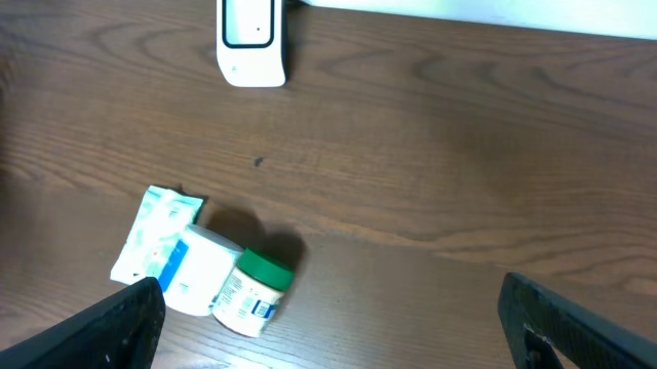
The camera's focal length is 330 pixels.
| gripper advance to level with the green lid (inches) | 9.1 |
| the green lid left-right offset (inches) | 2.8 to the left |
